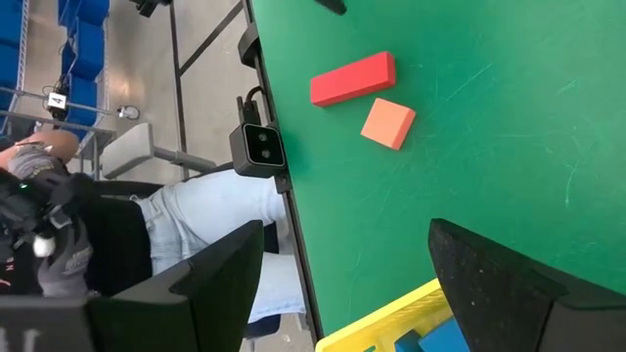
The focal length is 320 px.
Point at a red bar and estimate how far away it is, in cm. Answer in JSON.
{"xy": [364, 77], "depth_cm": 25.8}
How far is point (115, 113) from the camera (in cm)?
287.9
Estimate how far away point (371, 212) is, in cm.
25.9
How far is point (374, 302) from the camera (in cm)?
25.0
